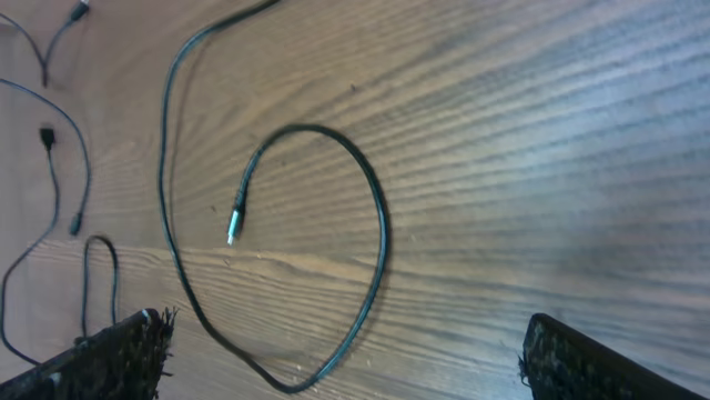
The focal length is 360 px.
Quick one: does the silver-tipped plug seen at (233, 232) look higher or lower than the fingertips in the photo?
higher
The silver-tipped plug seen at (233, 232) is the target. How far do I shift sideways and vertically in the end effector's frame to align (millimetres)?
left 99 mm, down 78 mm
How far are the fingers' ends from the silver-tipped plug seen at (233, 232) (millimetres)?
223 mm
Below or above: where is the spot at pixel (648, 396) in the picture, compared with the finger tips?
below
